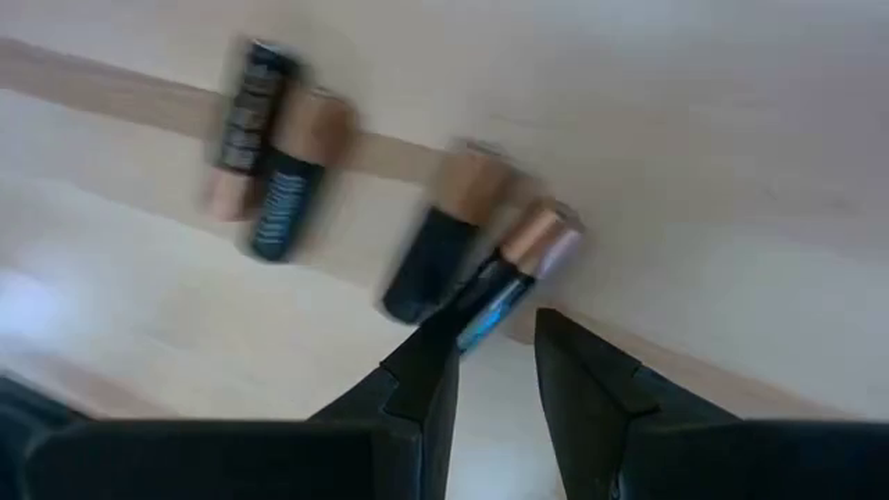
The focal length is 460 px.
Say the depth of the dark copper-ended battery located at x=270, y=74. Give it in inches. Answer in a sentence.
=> Along the camera's viewing axis, the dark copper-ended battery located at x=270, y=74 is 4.4 inches out.
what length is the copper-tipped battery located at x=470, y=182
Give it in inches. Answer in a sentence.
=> Measured along its longest side, the copper-tipped battery located at x=470, y=182 is about 1.9 inches.
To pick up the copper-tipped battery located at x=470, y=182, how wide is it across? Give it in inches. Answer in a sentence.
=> Side to side, the width of the copper-tipped battery located at x=470, y=182 is about 0.5 inches.
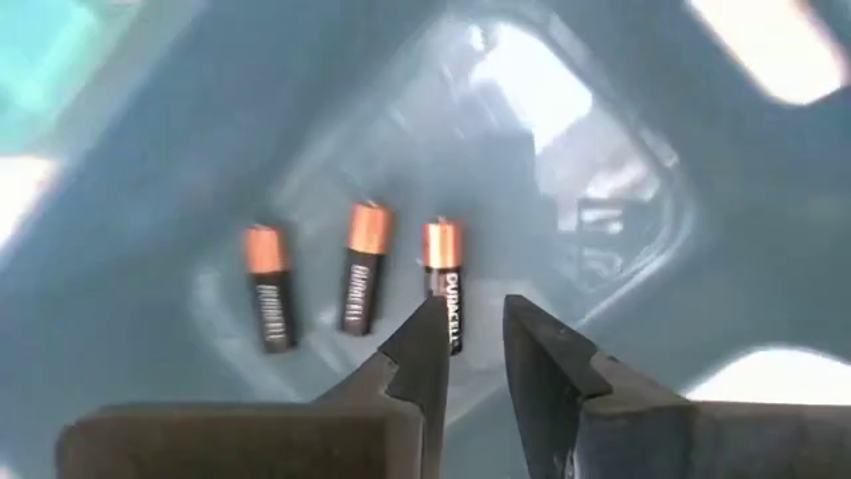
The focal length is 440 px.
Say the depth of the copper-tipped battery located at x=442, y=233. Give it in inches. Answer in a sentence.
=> Along the camera's viewing axis, the copper-tipped battery located at x=442, y=233 is 6.0 inches out.
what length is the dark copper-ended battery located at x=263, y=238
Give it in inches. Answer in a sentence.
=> Measured along its longest side, the dark copper-ended battery located at x=263, y=238 is about 2.0 inches.
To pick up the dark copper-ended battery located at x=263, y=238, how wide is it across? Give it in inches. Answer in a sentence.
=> Side to side, the width of the dark copper-ended battery located at x=263, y=238 is about 0.5 inches.
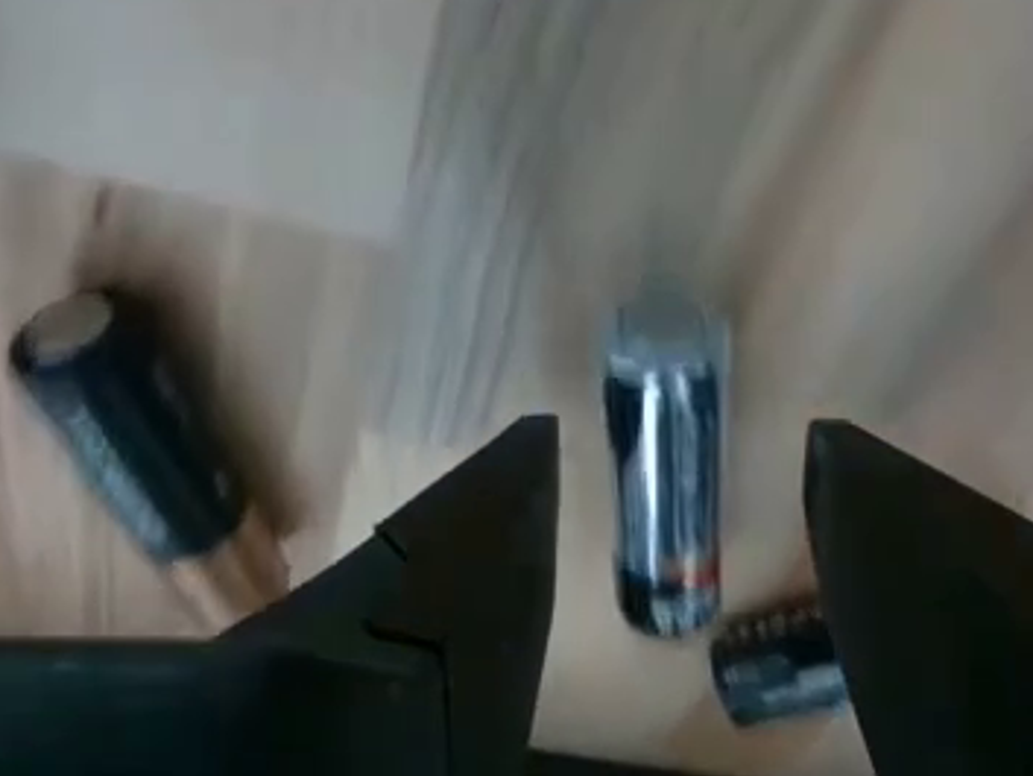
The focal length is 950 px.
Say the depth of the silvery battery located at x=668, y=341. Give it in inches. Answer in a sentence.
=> Along the camera's viewing axis, the silvery battery located at x=668, y=341 is 4.0 inches out.
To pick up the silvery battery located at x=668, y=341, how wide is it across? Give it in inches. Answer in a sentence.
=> Side to side, the width of the silvery battery located at x=668, y=341 is about 0.5 inches.
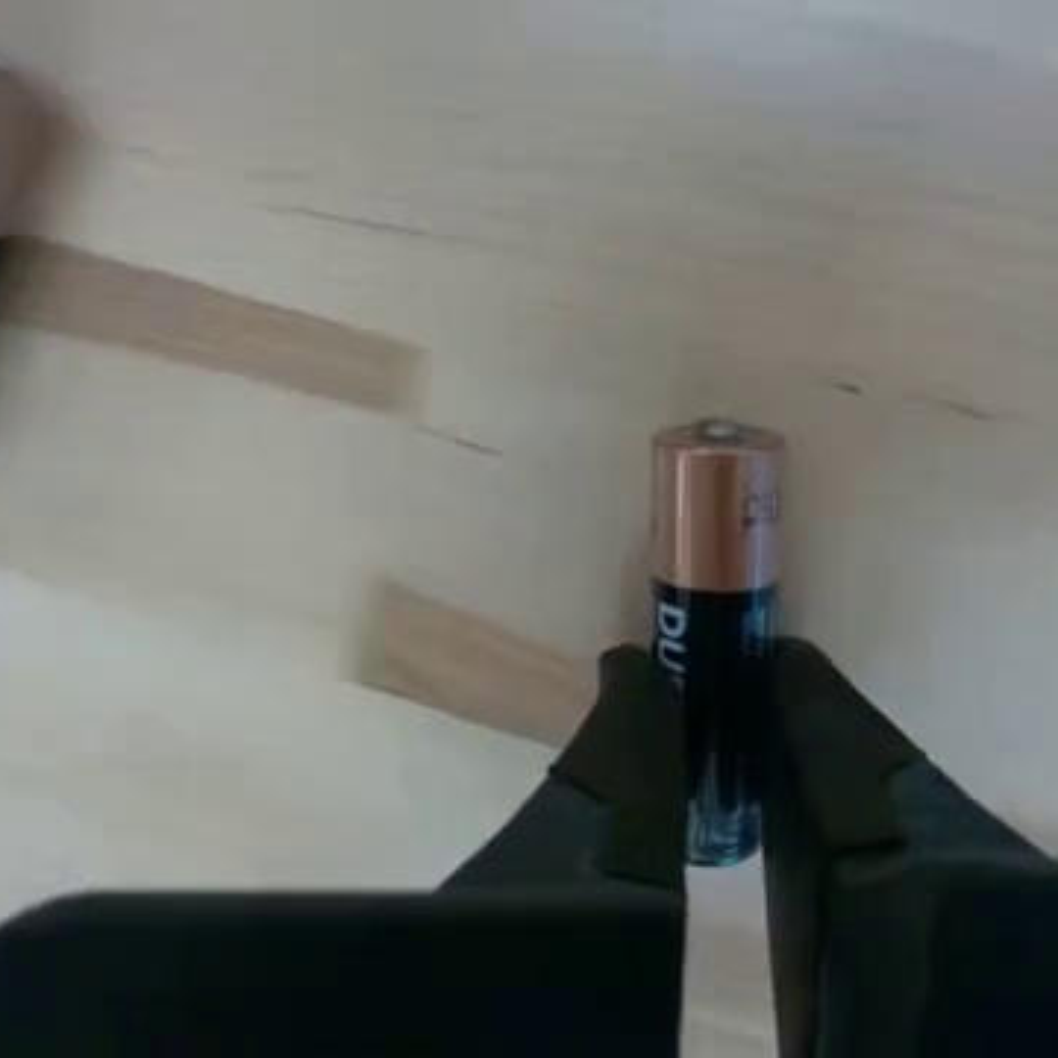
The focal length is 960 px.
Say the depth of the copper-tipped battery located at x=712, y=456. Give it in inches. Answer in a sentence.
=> Along the camera's viewing axis, the copper-tipped battery located at x=712, y=456 is 3.7 inches out.
